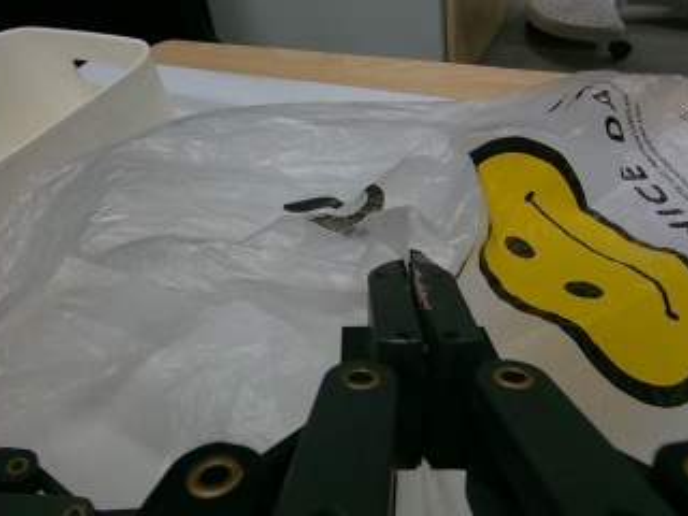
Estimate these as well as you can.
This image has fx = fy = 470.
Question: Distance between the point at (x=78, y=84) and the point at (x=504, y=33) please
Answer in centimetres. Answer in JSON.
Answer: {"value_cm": 169.9}

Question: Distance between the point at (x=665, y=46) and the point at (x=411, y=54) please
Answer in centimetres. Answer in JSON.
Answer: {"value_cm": 82.1}

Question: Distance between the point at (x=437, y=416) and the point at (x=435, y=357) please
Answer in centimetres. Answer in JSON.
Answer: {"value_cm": 1.0}

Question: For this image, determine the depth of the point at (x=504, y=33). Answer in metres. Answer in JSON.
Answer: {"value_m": 1.707}

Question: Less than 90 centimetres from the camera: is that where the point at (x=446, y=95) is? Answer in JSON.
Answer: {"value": true}

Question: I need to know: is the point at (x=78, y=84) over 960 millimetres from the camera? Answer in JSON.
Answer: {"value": false}

